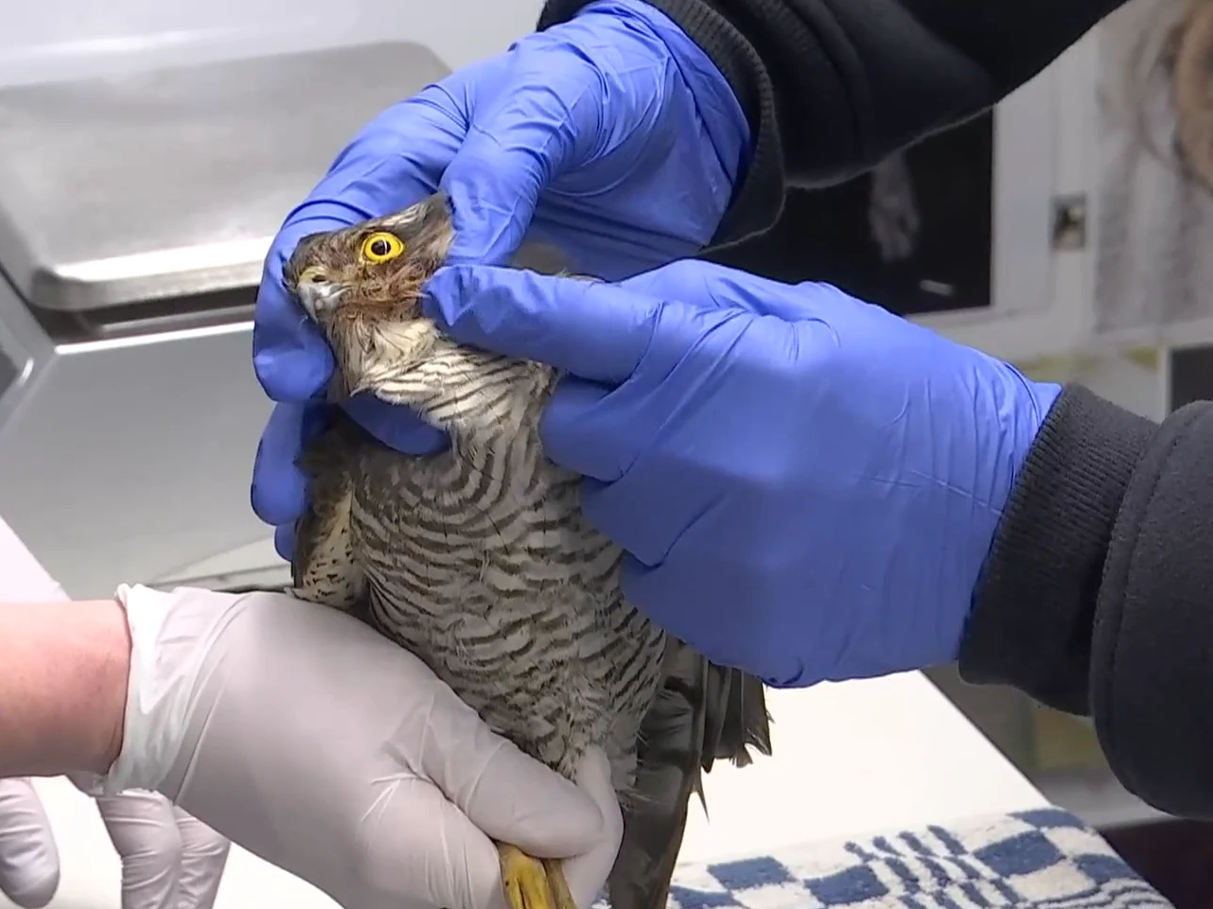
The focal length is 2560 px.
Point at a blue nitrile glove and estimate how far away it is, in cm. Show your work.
Location: (771, 457)
Edge pixels: (429, 282), (978, 566)
Apparent size = √((978 - 429)² + (566 - 282)²) = 618 px
True size ≈ 17.8 cm
Distance = focal length · true size / apparent size = 2560 · 17.8 / 618 = 73.7 cm
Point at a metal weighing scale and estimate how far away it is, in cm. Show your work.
Location: (115, 301)
Edge pixels: (23, 534), (214, 66)
Apparent size = √((214 - 23)² + (534 - 66)²) = 505 px
True size ≈ 20.6 cm
Distance = focal length · true size / apparent size = 2560 · 20.6 / 505 = 104.4 cm
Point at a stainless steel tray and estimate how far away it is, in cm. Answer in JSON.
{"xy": [161, 169], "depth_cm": 105.2}
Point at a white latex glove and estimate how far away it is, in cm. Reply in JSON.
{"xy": [14, 806], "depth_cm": 93.3}
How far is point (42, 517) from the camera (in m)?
1.04
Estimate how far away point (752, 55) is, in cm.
88.7
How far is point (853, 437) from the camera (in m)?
0.73
